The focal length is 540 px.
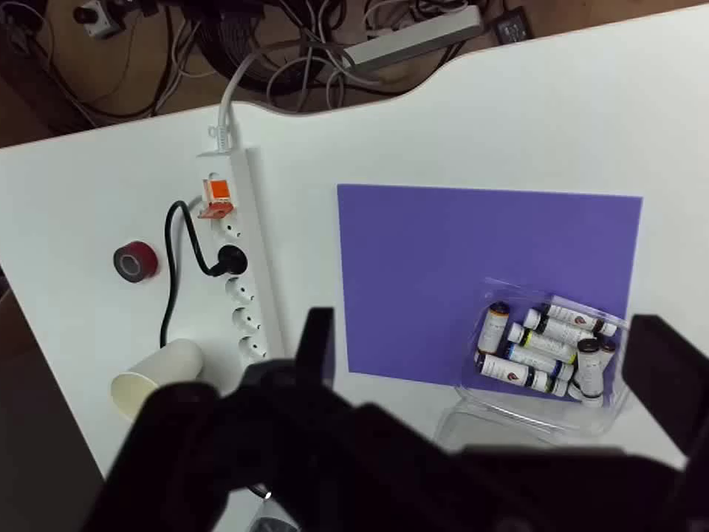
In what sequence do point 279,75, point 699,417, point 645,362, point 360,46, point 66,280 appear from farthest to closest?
point 279,75, point 360,46, point 66,280, point 645,362, point 699,417

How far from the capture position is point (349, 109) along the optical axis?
58.9 centimetres

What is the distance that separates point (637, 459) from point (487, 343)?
538 mm

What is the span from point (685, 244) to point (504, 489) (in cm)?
56.0

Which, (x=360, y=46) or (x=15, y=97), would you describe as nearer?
(x=360, y=46)

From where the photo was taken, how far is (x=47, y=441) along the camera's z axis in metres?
1.497

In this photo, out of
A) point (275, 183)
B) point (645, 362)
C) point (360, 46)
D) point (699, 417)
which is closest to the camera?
point (699, 417)

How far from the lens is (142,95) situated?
1.612 meters

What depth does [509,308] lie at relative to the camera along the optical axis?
61.0cm

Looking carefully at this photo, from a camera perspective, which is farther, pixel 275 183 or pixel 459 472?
pixel 275 183

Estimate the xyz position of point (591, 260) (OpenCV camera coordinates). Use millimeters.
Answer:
(255, -6, 571)

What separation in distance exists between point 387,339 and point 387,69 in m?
0.817

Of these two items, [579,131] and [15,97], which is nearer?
[579,131]

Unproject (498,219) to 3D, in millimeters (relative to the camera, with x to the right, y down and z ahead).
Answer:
(157, -50, 585)

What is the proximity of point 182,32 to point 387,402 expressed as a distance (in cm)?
122.9

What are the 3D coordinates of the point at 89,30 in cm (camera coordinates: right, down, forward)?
(-74.3, -66.3, 157.2)

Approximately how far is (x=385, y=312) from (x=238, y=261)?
189 millimetres

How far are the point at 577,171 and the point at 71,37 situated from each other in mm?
1593

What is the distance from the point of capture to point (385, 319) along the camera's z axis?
678 millimetres

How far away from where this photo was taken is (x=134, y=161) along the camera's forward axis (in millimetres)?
695

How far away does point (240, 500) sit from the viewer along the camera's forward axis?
2.915 ft

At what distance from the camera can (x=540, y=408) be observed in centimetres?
65.0

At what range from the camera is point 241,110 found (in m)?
0.626
